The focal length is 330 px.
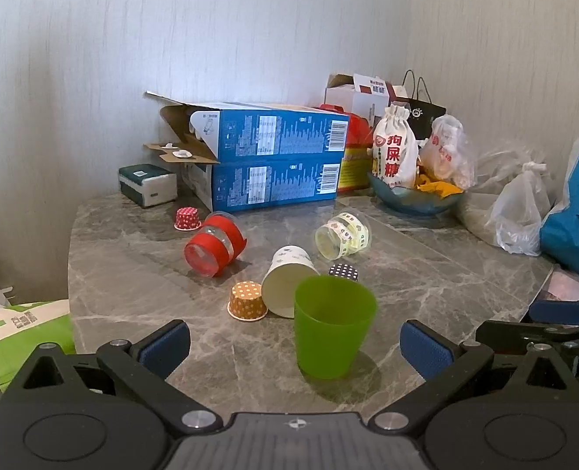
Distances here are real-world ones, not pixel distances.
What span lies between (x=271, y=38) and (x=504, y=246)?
77.9 centimetres

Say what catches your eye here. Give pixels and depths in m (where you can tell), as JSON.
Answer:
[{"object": "grey marble table", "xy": [426, 288], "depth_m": 0.448}, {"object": "white paper cup", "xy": [289, 280]}, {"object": "orange dotted liner", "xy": [247, 300], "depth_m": 0.354}]

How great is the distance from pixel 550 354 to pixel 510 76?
3.549 feet

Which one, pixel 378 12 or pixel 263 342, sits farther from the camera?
pixel 378 12

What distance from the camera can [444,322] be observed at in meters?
0.377

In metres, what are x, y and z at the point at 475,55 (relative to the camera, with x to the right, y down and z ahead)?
(0.624, -0.615, 0.851)

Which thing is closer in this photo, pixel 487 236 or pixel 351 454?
pixel 351 454

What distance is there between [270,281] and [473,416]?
30.9 cm

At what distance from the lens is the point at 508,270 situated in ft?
1.689

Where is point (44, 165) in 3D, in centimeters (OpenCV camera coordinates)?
(-56.5, -16.6, 58.7)

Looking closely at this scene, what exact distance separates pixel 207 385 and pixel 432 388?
0.835ft

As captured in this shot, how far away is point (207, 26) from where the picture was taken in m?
0.677

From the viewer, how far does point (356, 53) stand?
0.954 m

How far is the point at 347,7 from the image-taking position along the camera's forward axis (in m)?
0.855

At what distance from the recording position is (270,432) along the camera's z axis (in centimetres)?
5.5

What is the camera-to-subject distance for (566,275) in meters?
0.518

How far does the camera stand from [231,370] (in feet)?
0.959

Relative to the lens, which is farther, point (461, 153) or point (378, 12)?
point (378, 12)
